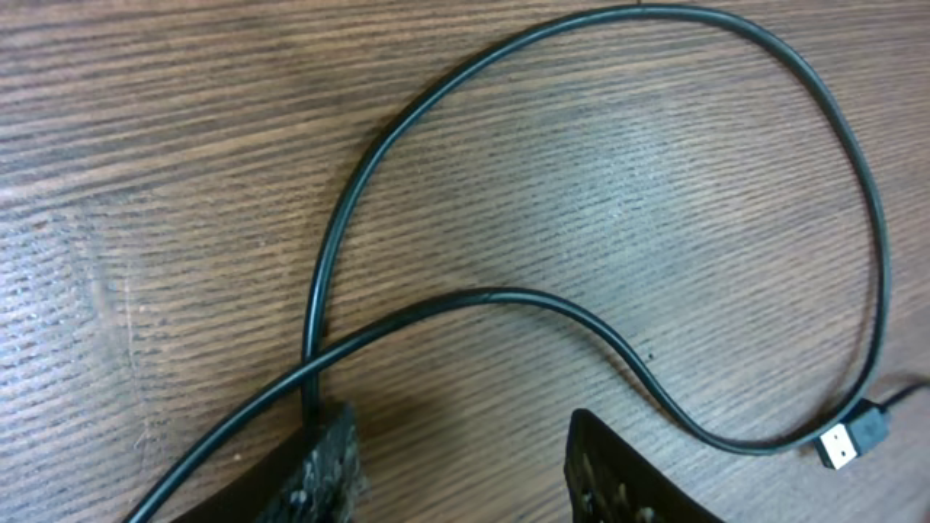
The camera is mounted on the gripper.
Moving straight along its axis, the tool tip reaches the level of the plug at pixel (x=858, y=435) after 0.054 m.
The lateral move that lines the hand up with the plug at pixel (x=858, y=435) is 0.143 m to the right.
In the wrist camera frame, the gripper points at the plug at pixel (x=858, y=435) by going down.
